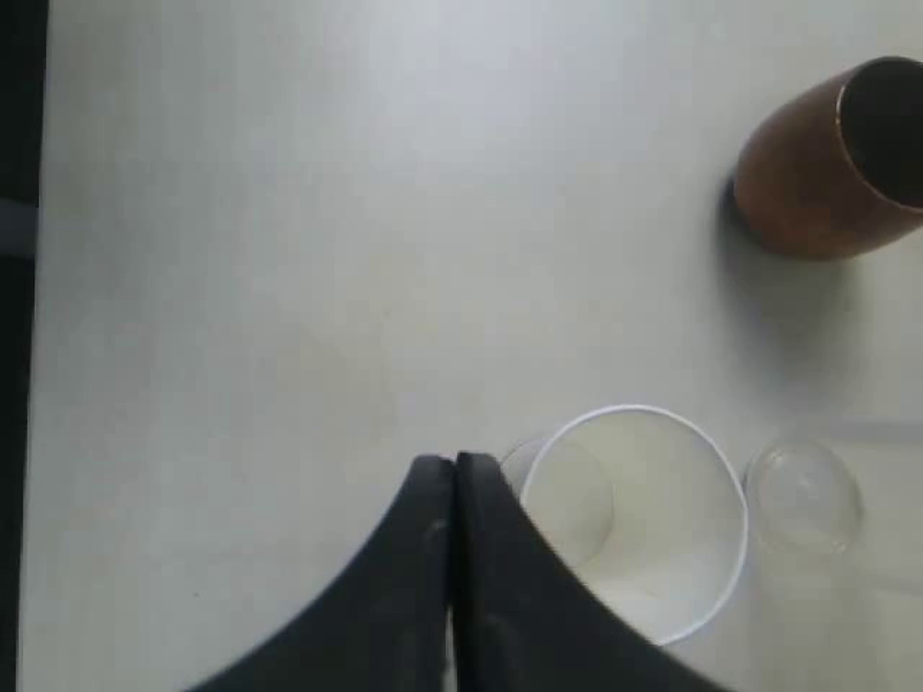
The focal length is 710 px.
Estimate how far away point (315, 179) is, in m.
0.31
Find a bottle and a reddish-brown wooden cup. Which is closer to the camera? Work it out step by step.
Bottle: pixel (804, 498), depth ≈ 32.5 cm
Reddish-brown wooden cup: pixel (829, 160), depth ≈ 27.8 cm
Depths: 27.8 < 32.5
Closer to the camera: reddish-brown wooden cup
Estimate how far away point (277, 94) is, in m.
0.32
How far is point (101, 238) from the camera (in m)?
0.29
